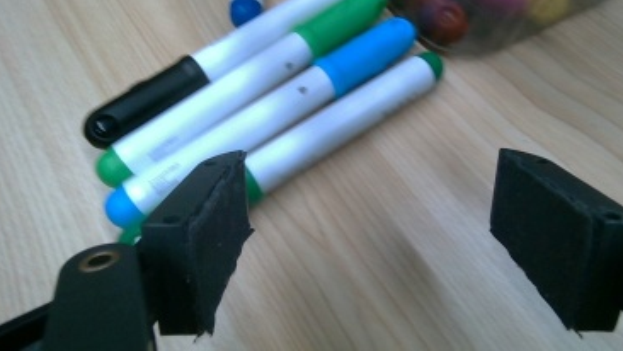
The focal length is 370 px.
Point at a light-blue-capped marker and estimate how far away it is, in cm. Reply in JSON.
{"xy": [342, 70], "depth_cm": 14.3}
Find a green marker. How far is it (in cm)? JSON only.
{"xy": [181, 123], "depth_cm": 13.2}
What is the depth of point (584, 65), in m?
0.168
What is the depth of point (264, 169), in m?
0.125
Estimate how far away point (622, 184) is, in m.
0.143
